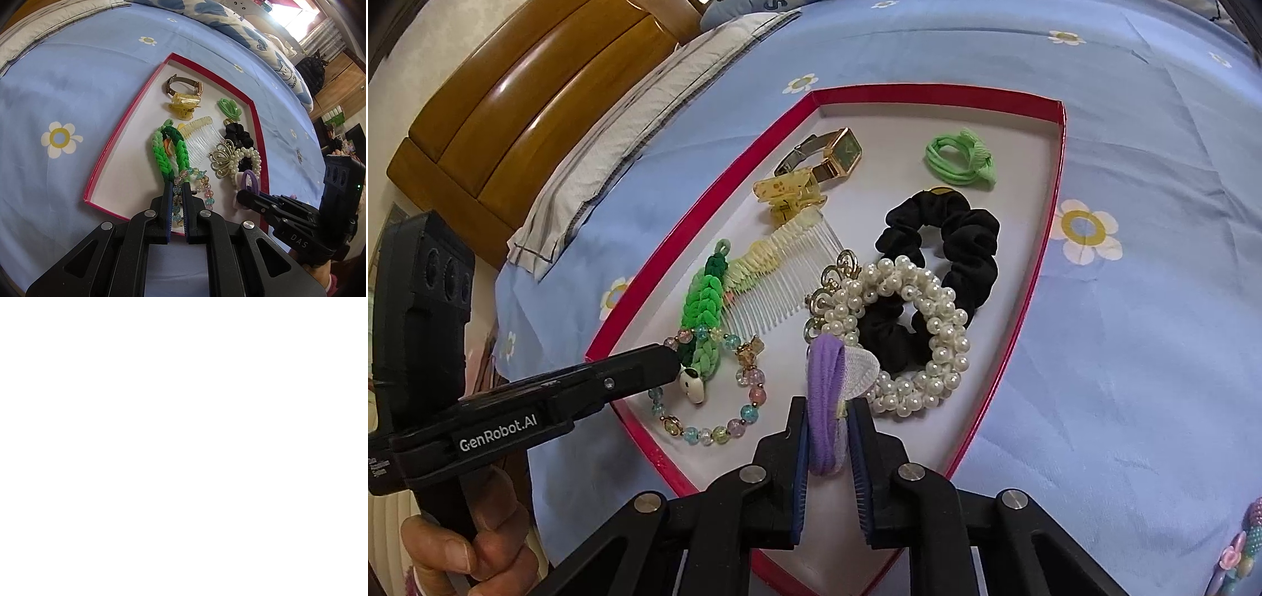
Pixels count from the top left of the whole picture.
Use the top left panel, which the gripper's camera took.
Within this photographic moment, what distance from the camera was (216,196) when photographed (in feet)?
0.54

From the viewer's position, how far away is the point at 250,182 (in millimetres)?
167

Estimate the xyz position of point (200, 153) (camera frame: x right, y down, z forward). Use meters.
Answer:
(0.031, 0.005, 0.181)

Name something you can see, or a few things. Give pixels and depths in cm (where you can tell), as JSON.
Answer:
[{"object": "blue flowered bedsheet", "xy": [68, 91], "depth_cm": 13.9}, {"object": "green braided hair tie", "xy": [171, 148]}]

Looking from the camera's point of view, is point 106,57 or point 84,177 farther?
point 106,57

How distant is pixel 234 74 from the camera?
35.7 cm

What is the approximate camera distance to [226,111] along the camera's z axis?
0.810 feet

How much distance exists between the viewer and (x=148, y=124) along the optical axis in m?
0.17

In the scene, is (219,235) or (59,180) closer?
(219,235)

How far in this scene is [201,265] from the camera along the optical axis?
0.11 m

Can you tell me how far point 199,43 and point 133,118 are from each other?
15.57 inches

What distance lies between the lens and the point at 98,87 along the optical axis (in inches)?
6.37

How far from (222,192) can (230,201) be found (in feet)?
0.06

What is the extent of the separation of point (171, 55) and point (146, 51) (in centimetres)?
5.5

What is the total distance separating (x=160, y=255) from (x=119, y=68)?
263 millimetres

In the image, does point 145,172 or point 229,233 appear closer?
point 229,233

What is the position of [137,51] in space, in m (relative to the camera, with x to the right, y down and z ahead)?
(-0.079, -0.201, 0.229)

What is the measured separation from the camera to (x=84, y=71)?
0.16 metres
